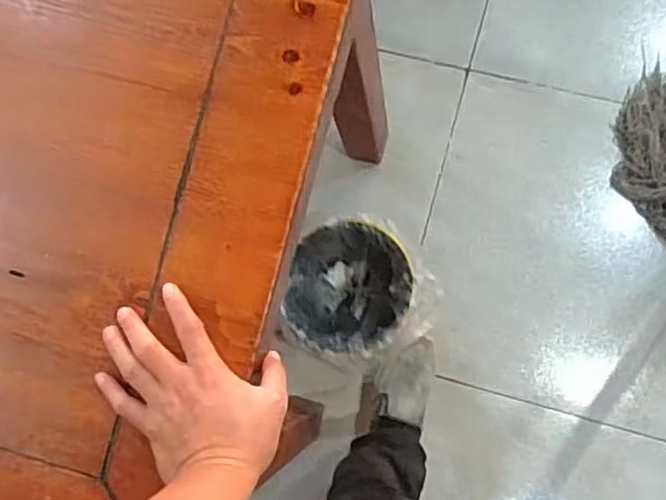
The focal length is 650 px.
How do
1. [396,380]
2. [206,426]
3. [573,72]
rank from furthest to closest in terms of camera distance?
[573,72], [396,380], [206,426]

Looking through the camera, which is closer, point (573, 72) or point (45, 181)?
point (45, 181)

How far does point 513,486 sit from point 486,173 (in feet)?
2.005

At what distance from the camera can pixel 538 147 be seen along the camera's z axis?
1.267 meters

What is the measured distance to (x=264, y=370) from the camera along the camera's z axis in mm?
540

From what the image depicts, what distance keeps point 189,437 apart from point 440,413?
0.821 metres

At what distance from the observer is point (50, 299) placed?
563 mm

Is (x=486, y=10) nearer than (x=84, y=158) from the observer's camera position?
No

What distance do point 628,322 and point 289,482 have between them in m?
0.716

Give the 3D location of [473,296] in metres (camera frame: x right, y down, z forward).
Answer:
(0.273, 0.090, 1.247)

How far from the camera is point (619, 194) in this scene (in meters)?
1.220

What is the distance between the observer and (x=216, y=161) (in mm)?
555

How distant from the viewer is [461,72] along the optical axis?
129.7 cm

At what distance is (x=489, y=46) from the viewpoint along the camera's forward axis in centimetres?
131.9

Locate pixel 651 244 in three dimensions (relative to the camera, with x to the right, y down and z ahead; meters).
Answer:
(0.601, -0.010, 1.201)

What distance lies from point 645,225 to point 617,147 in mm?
158

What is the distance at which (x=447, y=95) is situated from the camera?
129.4cm

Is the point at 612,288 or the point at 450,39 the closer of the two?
the point at 612,288

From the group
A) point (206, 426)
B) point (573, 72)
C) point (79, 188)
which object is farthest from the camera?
point (573, 72)

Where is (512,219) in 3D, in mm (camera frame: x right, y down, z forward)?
(352, -59, 1264)

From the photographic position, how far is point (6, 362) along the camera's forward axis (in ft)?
1.839

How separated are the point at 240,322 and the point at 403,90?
876 mm

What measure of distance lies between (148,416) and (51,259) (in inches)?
6.52
